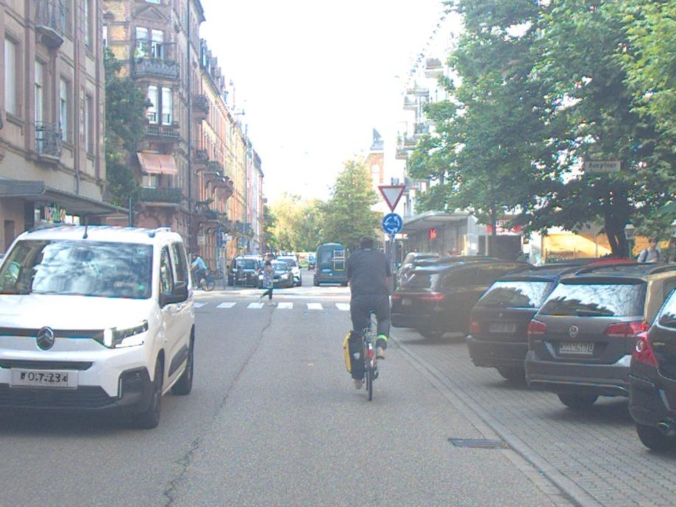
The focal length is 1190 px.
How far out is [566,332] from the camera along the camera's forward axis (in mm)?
11851

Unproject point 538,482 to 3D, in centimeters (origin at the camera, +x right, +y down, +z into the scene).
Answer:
(146, 158, 861)

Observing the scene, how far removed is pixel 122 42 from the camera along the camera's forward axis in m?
67.4

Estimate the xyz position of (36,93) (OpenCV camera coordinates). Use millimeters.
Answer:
(-8606, -4332, 33838)

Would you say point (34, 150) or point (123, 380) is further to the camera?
point (34, 150)

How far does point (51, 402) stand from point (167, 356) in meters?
1.36

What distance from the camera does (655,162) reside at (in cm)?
2752

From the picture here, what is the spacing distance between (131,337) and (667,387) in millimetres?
4577

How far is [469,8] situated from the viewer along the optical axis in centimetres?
3327

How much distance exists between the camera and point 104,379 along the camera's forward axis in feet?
33.7

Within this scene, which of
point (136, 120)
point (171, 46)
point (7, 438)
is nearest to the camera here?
point (7, 438)

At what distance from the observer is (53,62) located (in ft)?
120

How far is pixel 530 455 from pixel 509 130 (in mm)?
22917

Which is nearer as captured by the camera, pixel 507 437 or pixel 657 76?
pixel 507 437

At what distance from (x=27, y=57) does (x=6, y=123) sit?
365 cm

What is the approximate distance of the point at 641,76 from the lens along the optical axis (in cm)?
2175

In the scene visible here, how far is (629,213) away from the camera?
107 feet

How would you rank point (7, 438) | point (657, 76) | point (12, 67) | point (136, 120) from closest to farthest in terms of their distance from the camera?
point (7, 438) → point (657, 76) → point (12, 67) → point (136, 120)

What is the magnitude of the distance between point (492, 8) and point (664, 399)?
25.4 metres

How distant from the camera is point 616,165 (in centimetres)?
3286

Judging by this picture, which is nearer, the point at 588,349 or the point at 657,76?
the point at 588,349

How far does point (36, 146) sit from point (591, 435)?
25.7 meters

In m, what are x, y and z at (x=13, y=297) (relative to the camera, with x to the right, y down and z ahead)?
(-3.06, 0.40, 11.17)
